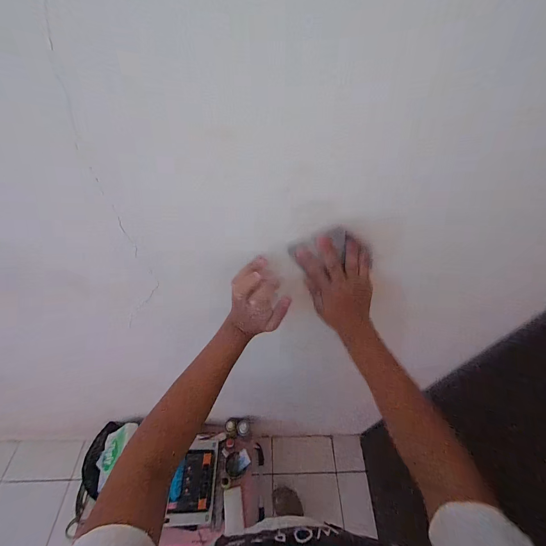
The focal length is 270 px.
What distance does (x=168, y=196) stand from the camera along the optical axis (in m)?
0.55

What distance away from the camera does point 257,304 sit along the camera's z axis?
356mm

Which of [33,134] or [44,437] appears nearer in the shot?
[33,134]

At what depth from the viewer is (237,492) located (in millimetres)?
1063

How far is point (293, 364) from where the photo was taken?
162.6 cm

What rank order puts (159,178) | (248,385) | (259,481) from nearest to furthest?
(159,178) < (259,481) < (248,385)

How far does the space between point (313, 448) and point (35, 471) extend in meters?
1.46

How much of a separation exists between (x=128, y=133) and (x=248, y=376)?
1.37m

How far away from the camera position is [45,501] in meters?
1.43

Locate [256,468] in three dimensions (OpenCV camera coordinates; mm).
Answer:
(-83, 975, 1356)

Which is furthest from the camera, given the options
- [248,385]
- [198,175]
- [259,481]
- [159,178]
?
[248,385]

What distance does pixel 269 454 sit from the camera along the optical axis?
139.8cm

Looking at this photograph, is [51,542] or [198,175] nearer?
[198,175]

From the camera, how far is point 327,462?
1398mm

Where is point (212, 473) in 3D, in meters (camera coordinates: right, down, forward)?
(-0.236, 0.782, 1.059)

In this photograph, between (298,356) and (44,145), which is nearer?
(44,145)

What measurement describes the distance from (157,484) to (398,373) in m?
0.36

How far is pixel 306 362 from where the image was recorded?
164.4cm

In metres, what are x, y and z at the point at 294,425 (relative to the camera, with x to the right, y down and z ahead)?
(0.118, 0.839, 1.494)

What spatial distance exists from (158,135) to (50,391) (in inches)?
65.14

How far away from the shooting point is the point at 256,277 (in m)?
0.35

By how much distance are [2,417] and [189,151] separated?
158.5cm

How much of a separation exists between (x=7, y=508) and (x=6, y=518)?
39 millimetres
